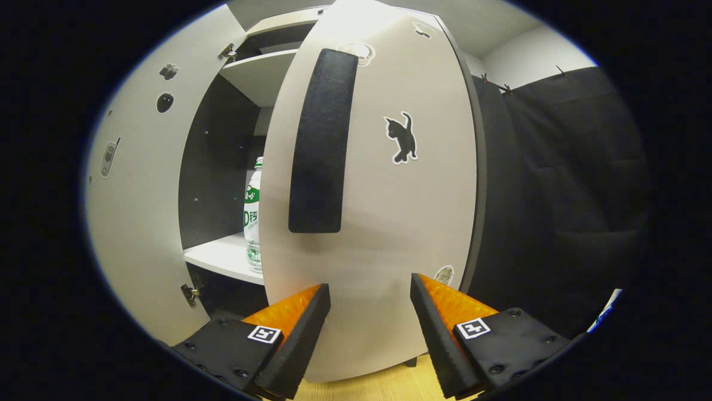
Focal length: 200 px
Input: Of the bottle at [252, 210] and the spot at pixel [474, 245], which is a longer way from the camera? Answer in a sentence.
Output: The bottle at [252, 210] is further.
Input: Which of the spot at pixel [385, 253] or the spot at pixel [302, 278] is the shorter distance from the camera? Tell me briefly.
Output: the spot at pixel [302, 278]
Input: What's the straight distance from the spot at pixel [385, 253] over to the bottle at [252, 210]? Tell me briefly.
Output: approx 189 mm
